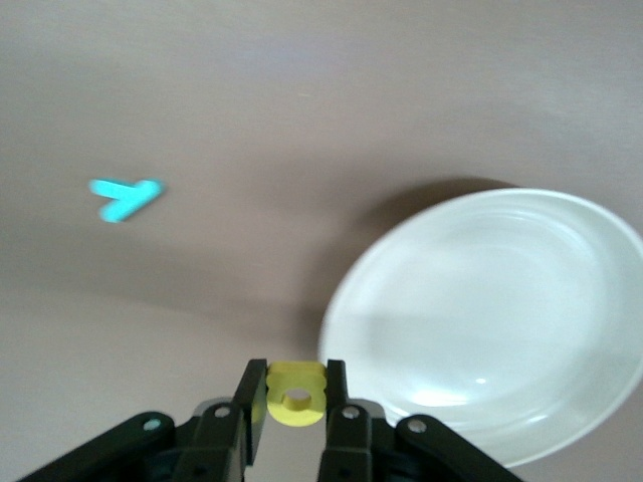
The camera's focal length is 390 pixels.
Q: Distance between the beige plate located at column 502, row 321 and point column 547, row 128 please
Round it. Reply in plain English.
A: About 5 inches.
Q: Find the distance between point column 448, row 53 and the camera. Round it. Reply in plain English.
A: I'd say 8 inches.
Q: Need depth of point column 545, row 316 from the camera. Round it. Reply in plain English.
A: Looks like 10 inches.
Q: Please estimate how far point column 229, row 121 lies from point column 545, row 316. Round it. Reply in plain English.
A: Straight line: 9 inches.
